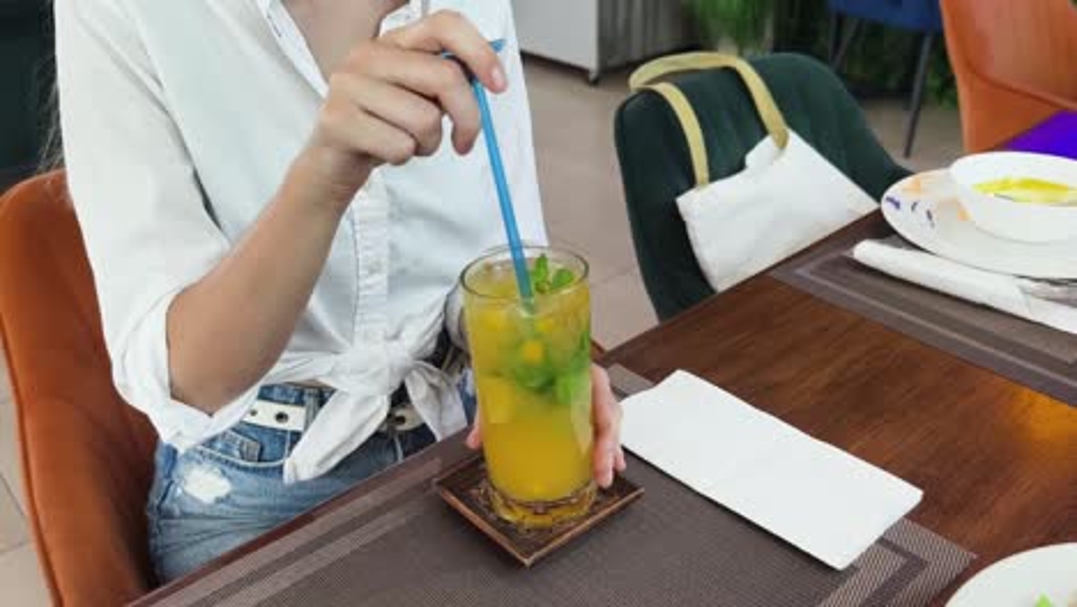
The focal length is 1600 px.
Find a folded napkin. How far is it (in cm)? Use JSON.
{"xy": [765, 467], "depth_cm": 94.9}
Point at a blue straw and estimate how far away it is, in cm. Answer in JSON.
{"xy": [502, 182], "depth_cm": 88.1}
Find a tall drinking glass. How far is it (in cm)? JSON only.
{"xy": [532, 385], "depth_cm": 89.0}
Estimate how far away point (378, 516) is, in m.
0.917
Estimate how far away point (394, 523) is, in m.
0.911
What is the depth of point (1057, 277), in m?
1.124
